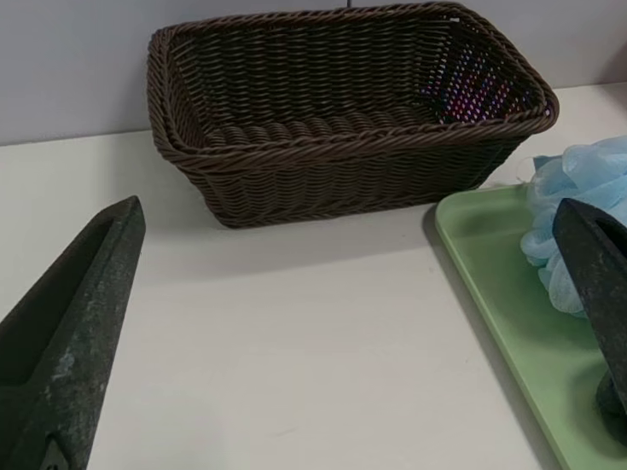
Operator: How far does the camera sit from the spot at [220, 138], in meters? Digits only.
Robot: 0.522
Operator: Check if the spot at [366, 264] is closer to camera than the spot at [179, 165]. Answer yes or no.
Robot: no
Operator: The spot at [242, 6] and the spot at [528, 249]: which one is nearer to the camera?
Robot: spot at [528, 249]
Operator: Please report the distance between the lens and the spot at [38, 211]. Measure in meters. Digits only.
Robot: 0.462
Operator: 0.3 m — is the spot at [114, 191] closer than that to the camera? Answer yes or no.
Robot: no
